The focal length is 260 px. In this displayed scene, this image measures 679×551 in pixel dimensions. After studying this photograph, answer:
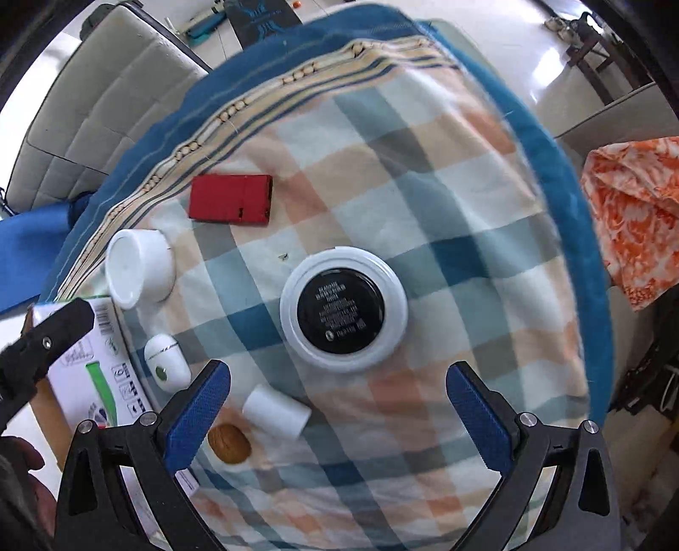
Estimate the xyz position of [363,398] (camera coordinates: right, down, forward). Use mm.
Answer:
(19, 77, 171)

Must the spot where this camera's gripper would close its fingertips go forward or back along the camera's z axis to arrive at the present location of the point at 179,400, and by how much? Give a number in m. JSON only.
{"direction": "back", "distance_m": 0.055}

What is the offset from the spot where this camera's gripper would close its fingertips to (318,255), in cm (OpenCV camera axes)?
(-1.1, -5.5, 1.8)

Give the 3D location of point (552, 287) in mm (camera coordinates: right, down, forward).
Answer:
(140, -1, 127)

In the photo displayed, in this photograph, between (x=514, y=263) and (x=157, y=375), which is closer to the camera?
(x=514, y=263)

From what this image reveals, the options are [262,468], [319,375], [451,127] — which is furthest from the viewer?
[262,468]

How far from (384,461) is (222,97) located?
0.315 meters

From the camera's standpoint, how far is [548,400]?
0.459 ft

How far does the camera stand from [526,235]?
127mm

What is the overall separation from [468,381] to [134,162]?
31.0cm

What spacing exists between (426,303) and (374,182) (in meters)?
0.080

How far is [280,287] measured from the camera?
17.2 cm

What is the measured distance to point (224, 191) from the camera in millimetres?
165

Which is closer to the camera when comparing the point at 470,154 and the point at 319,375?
the point at 470,154

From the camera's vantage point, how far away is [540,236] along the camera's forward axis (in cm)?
12.4

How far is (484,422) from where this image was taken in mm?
70

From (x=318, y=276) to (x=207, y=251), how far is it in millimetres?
95

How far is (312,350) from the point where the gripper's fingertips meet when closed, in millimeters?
26

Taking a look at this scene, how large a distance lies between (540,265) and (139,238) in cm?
28.7

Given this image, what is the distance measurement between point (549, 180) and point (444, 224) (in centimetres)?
8.7

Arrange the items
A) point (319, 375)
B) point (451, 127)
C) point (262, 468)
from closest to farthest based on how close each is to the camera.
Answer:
point (451, 127)
point (319, 375)
point (262, 468)

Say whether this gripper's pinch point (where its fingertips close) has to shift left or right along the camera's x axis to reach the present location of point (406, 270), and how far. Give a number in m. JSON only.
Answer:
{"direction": "right", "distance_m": 0.041}

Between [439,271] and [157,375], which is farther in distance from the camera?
[157,375]

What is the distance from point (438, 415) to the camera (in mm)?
163

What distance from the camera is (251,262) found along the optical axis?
17.4 cm

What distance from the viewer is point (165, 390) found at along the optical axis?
0.635 ft

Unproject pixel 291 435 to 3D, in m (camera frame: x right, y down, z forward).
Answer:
(-0.031, 0.101, 0.158)
